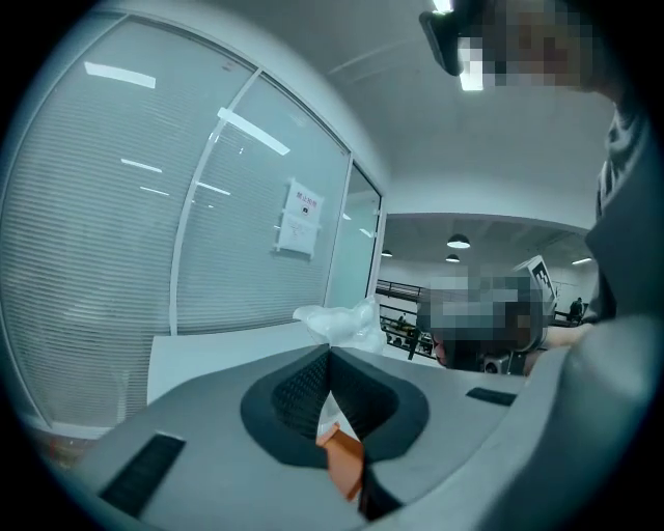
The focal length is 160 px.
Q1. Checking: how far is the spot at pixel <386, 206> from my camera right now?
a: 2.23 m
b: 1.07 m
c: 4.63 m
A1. a

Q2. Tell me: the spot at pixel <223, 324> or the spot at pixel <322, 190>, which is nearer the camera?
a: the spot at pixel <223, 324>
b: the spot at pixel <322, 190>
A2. a

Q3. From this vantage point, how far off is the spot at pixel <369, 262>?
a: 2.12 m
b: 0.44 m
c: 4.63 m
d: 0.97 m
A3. a

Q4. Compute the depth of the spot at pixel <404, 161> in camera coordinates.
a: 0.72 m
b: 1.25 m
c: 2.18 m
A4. c

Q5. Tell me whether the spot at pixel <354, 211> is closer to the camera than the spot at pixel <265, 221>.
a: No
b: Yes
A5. a

